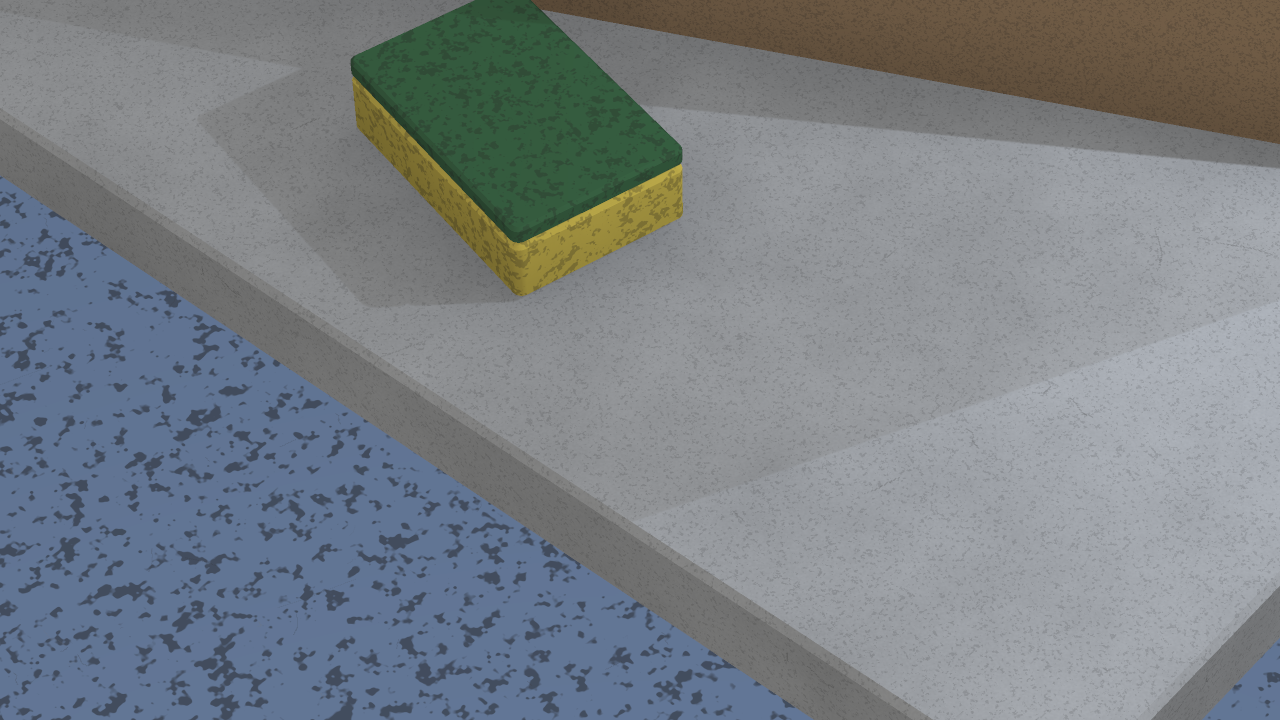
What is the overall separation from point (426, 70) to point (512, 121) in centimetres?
3.2

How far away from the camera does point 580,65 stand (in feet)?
3.26

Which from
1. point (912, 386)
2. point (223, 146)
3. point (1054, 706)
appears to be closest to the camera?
point (1054, 706)

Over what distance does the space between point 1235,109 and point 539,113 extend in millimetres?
197

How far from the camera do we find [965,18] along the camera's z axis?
100.8cm

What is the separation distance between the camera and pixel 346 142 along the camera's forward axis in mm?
1015

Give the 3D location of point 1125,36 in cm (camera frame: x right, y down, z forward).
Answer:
(13.6, -9.0, 99.6)

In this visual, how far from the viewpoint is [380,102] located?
992mm

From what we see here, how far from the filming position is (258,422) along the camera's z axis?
1929 mm

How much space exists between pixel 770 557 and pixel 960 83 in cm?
18.6

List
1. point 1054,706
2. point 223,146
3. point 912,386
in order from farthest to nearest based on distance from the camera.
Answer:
point 223,146, point 912,386, point 1054,706

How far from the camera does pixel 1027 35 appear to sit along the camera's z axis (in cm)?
100.6

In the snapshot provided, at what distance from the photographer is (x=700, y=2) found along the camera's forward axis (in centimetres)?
103.3

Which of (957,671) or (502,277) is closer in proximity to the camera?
(957,671)

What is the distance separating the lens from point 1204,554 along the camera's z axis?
90.6cm

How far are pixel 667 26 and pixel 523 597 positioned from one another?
0.83 metres

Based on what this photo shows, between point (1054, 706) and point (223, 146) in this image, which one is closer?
point (1054, 706)

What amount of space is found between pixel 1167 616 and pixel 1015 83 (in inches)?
7.63

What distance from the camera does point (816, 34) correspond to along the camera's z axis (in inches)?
40.50

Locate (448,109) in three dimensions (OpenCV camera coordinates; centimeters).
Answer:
(-5.3, -6.9, 98.3)

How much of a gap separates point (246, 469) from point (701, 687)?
284 millimetres

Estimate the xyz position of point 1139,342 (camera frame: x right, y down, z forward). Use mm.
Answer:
(134, -5, 957)

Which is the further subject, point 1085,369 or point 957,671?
point 1085,369
